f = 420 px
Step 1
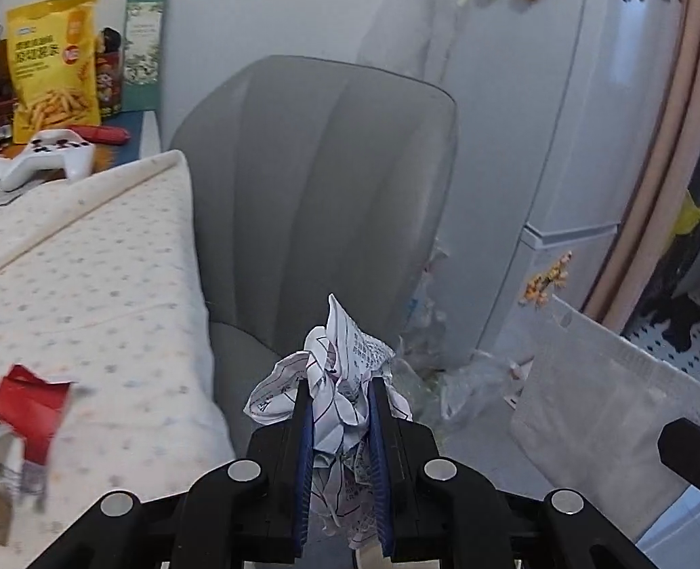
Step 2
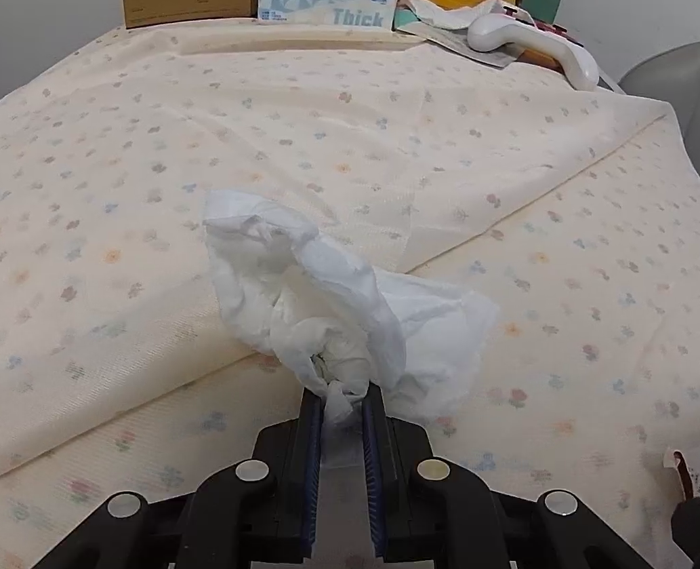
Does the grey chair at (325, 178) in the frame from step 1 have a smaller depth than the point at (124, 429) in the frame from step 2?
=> nope
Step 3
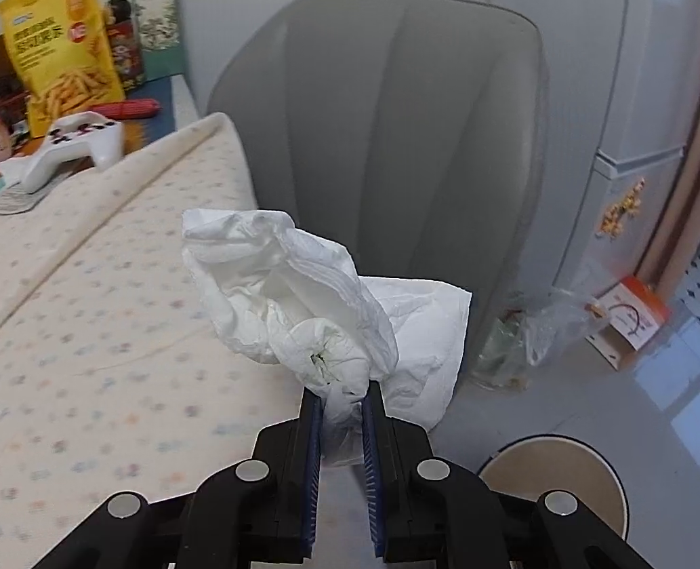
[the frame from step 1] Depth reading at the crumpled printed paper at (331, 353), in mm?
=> approximately 117 mm
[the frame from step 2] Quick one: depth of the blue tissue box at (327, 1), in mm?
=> approximately 345 mm
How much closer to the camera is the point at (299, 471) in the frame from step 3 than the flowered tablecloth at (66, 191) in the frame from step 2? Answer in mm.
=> 111 mm
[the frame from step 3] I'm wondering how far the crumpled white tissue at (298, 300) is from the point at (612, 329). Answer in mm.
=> approximately 1226 mm
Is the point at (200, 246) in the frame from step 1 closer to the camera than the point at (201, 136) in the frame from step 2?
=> nope
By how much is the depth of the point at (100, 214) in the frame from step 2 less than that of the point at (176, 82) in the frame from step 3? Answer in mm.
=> 520 mm
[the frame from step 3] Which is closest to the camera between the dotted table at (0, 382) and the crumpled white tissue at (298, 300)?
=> the crumpled white tissue
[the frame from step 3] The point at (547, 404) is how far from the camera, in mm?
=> approximately 993 mm
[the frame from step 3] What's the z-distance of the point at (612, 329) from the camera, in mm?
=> approximately 1045 mm
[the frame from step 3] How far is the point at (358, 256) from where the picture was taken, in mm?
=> approximately 601 mm
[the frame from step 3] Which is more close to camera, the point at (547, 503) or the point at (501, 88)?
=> the point at (547, 503)
